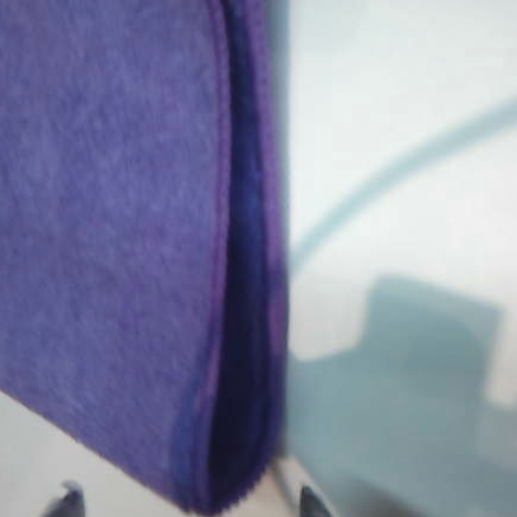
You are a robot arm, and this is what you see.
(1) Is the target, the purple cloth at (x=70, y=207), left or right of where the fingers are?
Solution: Left.
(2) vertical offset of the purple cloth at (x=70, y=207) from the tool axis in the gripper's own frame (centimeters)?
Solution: 2.1cm up.
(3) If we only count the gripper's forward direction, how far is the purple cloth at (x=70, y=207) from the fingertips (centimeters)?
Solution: 7.6cm.
